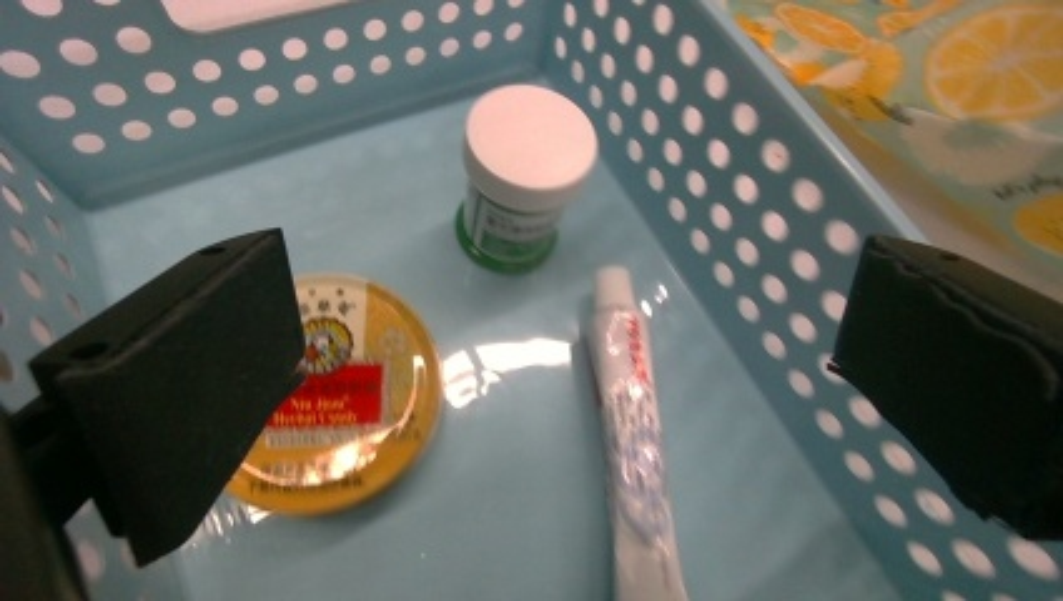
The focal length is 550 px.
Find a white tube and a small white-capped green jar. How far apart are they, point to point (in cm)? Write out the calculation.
White tube: pixel (648, 577), depth ≈ 14.9 cm
Small white-capped green jar: pixel (530, 131), depth ≈ 16.4 cm
Gap across the image ≈ 13.1 cm
Depth gap = 16.4 − 14.9 = 1.5 cm
Distance = √(gap across the image² + depth gap²) = √(13.1² + 1.5²) = 13.2 cm
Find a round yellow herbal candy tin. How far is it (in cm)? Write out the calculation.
Pixel: (344, 436)
Edge pixels: (314, 511), (387, 290)
Size in the image = √((387 − 314)² + (511 − 290)²) = 233 px
Physical size ≈ 6.5 cm
Depth = focal length × physical size ÷ size in the image = 550 × 6.5 ÷ 233 = 15.3 cm
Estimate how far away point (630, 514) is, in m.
0.15
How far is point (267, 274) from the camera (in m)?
0.08
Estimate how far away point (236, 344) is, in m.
0.07
